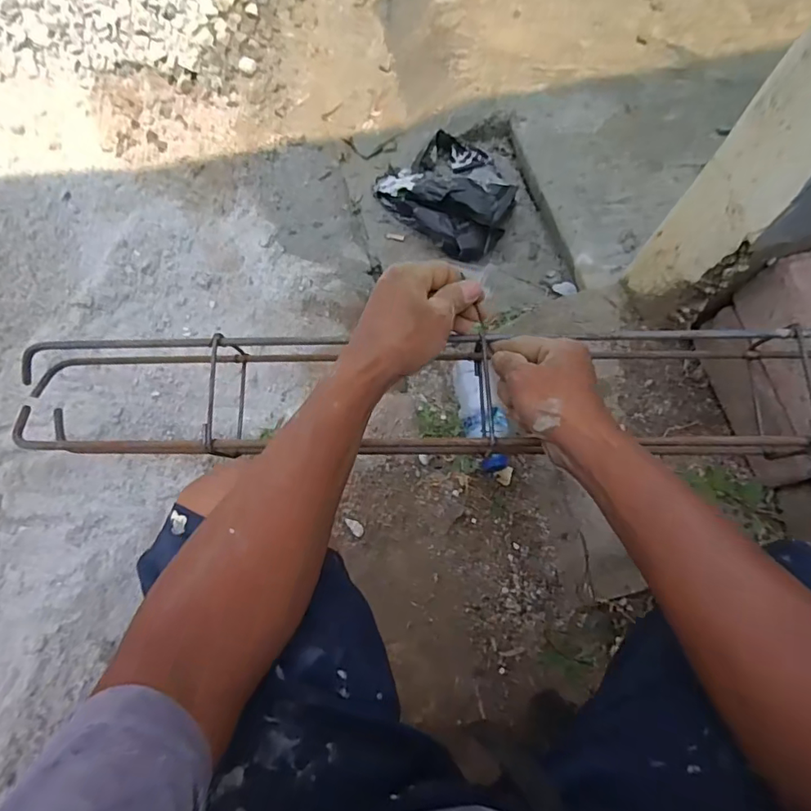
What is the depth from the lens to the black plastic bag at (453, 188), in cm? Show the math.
Edges: (388, 170), (492, 249)
True size parallel to the image plane ≈ 20.8 cm
Size in the image = √((492 − 388)² + (249 − 170)²) = 131 px
Focal length ≈ 520 px
Depth = focal length × true size ÷ size in the image = 520 × 20.8 ÷ 131 = 82.6 cm
